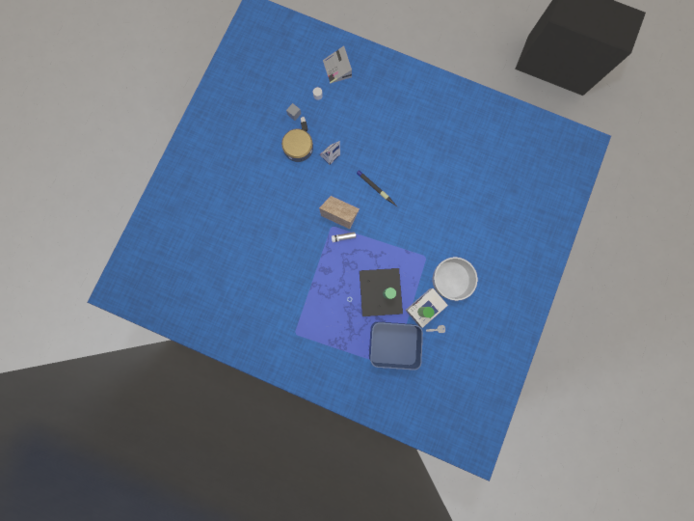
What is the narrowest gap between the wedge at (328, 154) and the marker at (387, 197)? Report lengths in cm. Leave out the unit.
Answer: 7
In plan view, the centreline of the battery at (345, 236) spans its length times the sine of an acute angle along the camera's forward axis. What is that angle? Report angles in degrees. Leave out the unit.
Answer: 10
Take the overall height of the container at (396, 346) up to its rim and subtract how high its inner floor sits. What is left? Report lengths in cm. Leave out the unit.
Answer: 6
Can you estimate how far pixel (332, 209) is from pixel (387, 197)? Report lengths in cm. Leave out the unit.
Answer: 17
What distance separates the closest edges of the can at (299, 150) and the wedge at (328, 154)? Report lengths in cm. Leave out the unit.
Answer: 2
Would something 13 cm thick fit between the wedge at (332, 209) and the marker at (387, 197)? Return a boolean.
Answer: false
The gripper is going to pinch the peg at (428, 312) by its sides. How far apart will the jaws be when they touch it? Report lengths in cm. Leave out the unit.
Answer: 3
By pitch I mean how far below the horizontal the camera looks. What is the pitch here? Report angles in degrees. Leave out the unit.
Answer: 83
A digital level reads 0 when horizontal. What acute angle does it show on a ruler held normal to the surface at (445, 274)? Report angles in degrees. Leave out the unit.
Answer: 90
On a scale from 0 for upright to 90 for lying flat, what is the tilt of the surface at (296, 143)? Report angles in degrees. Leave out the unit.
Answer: 90
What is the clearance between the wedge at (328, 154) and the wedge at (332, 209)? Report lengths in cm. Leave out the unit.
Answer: 9
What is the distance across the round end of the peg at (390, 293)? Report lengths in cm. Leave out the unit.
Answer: 3
